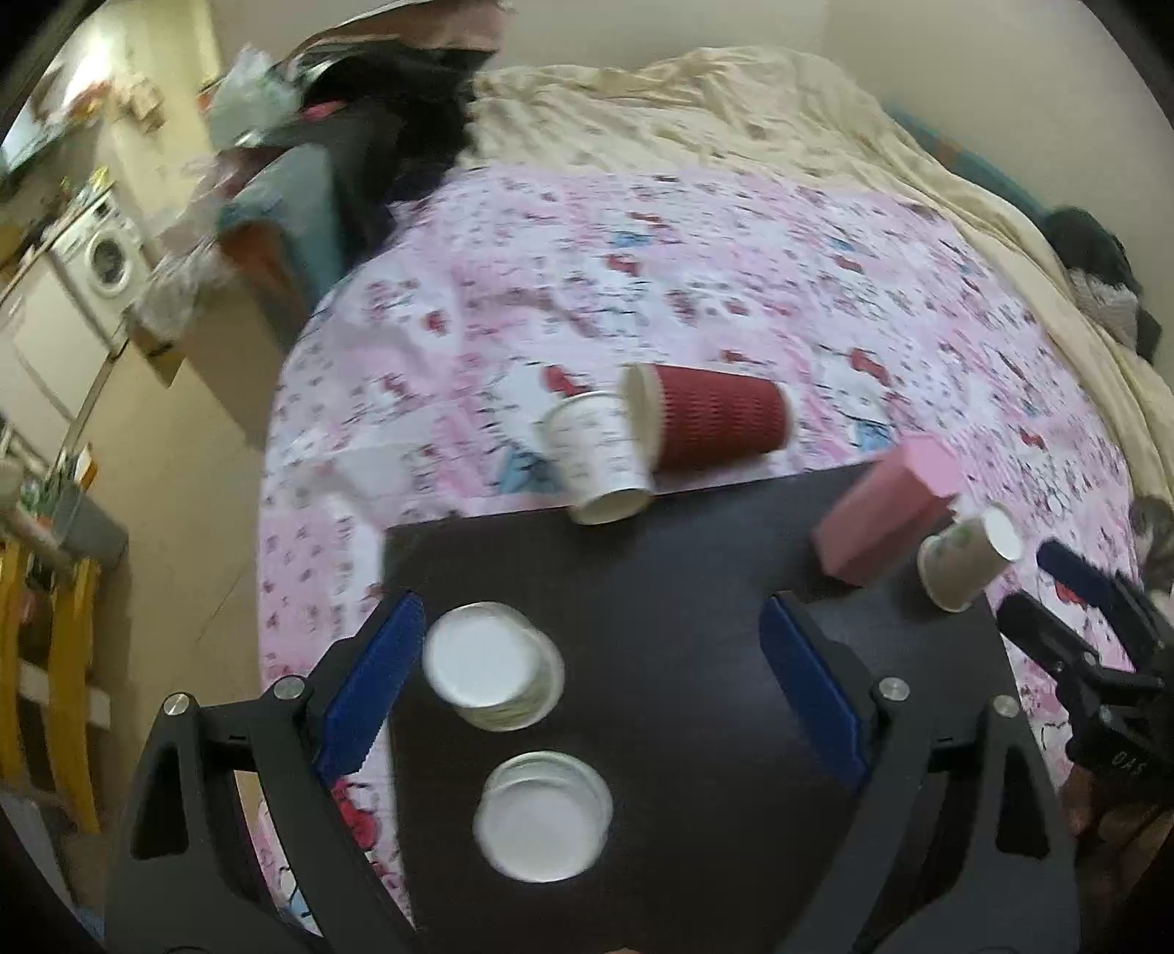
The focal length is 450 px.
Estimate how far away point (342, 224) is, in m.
0.420
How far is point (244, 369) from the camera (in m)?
0.622
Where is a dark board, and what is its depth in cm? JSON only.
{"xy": [727, 826], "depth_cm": 20.4}
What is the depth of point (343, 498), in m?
0.318
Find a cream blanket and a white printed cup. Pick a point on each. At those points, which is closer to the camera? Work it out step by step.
Cream blanket: at (764, 111), depth ≈ 90.9 cm
White printed cup: at (593, 448), depth ≈ 28.7 cm
Comparison: 28.7 < 90.9
Closer: white printed cup
